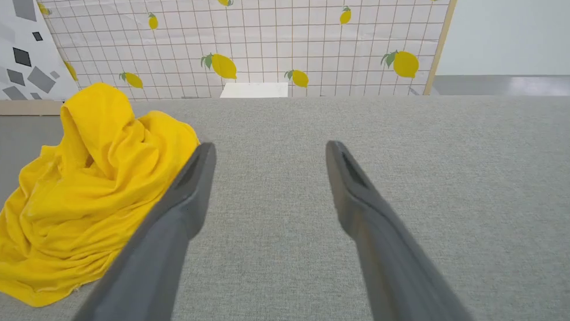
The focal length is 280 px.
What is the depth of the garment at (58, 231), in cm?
23.2
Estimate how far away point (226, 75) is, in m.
0.994
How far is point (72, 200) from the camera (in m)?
0.218
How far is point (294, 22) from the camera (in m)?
0.866
